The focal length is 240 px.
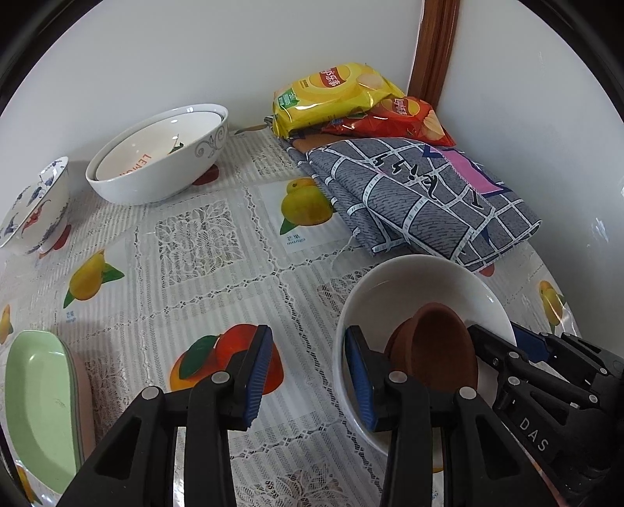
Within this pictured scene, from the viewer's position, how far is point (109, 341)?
0.144 m

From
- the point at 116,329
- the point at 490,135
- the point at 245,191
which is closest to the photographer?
the point at 116,329

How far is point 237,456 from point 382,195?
0.212 metres

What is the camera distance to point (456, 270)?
0.133 metres

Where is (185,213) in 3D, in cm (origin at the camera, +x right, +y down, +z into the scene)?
(-12.5, -5.9, 21.7)

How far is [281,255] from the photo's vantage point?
202mm

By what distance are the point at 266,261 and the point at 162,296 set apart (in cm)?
9.4

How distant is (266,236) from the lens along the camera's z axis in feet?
0.697

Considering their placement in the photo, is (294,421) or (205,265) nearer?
(294,421)

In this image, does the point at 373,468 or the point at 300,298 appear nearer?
the point at 373,468

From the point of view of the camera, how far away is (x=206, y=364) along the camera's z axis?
0.147 m

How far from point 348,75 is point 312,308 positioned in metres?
0.313

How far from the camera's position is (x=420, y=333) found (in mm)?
125

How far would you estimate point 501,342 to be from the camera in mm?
105

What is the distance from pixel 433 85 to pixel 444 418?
0.598 meters

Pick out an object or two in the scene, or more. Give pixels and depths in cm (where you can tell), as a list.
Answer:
- blue-patterned bowl (34, 207)
- white bowl (421, 281): 14.1 cm
- brown clay saucer (440, 351): 12.3 cm
- folded grey checked cloth (421, 199): 15.7 cm

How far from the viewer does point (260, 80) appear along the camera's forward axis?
0.983 ft

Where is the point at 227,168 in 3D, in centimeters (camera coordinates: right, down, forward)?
(-10.3, -13.0, 27.2)
